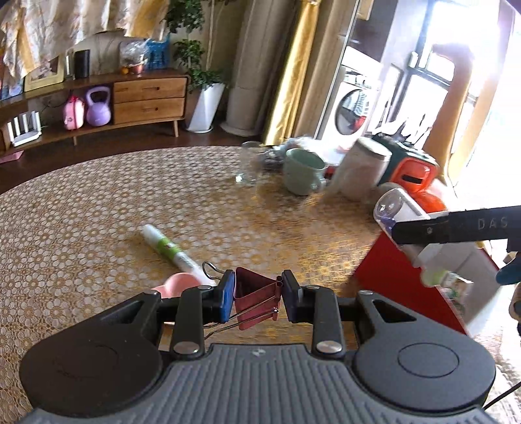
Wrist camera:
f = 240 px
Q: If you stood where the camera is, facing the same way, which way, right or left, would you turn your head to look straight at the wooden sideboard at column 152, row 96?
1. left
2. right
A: 1
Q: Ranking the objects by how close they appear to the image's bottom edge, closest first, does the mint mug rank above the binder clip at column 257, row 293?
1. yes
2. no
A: 2
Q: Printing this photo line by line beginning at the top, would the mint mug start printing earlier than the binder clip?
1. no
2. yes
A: 2
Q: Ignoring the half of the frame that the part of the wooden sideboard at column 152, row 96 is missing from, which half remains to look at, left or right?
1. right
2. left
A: 2
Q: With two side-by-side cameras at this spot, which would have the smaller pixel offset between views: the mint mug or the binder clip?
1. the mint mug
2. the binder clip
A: 1
